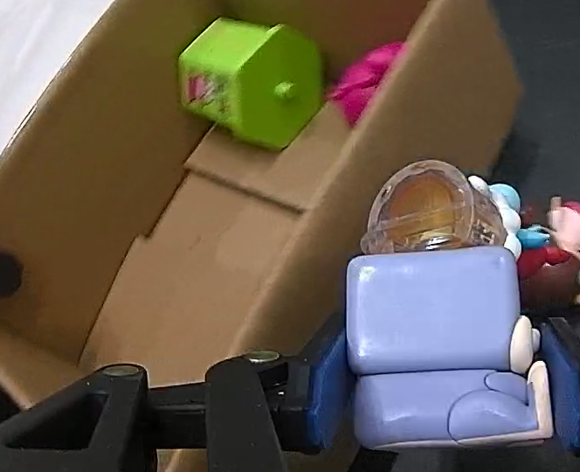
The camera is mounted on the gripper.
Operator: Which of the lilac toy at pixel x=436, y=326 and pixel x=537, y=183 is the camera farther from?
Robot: pixel x=537, y=183
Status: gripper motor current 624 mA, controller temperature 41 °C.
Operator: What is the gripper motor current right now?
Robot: The gripper motor current is 624 mA.
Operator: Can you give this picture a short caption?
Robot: Colourful toys in and beside an open box, with a lilac toy close to the camera.
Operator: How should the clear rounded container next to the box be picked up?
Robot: Grip it gently around its sides, since it looks like thin clear plastic and has other toys close by.
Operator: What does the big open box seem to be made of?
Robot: Brown cardboard
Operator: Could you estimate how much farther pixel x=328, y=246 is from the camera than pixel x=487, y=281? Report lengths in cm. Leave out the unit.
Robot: 5.9
